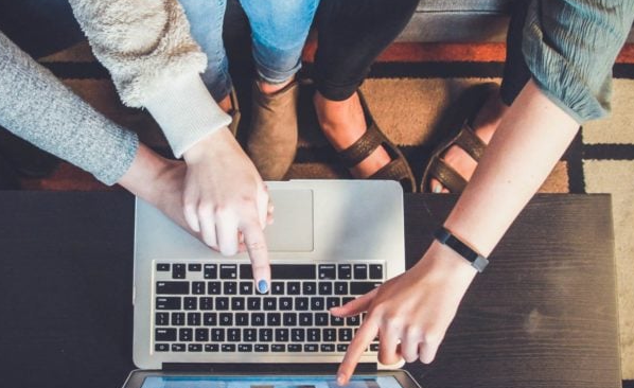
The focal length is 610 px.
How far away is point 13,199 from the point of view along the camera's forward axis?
29.0 inches

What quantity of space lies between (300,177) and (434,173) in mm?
283

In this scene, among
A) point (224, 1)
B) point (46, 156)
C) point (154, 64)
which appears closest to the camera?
point (154, 64)

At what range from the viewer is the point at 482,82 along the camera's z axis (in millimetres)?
1399

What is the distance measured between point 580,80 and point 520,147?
0.10m

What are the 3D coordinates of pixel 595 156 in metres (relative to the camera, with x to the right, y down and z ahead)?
(0.61, -0.08, 1.40)

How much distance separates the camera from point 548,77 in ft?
2.46

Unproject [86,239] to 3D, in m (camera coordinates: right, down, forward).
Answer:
(-0.29, 0.06, 0.75)

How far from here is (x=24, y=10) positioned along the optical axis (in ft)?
3.01

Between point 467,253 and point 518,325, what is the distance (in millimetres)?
126

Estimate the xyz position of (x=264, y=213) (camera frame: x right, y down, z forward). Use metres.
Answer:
(-0.06, 0.02, 0.73)

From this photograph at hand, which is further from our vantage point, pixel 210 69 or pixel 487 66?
pixel 487 66

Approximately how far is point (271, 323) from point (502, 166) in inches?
13.2

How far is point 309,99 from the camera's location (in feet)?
4.38

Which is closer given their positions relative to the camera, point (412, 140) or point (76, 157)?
point (76, 157)

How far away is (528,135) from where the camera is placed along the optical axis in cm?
76

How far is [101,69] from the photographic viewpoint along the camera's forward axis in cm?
133

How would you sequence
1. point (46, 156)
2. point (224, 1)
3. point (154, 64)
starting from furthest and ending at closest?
point (46, 156)
point (224, 1)
point (154, 64)

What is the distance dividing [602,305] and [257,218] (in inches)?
17.2

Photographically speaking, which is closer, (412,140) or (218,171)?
(218,171)

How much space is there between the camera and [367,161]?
50.3 inches

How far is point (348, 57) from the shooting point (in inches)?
41.3

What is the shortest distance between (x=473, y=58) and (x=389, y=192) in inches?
29.4
